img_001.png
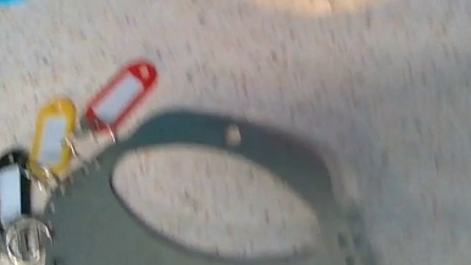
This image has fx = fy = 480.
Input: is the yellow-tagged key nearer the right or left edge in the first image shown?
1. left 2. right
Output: 1.
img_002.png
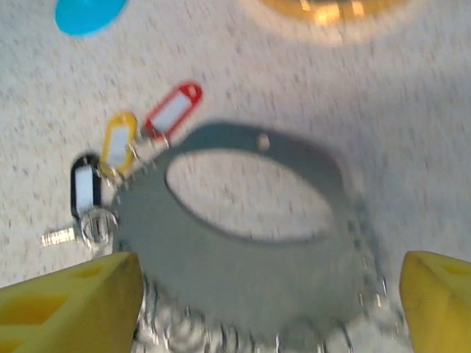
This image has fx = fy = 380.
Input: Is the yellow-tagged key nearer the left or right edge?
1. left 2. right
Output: 1.
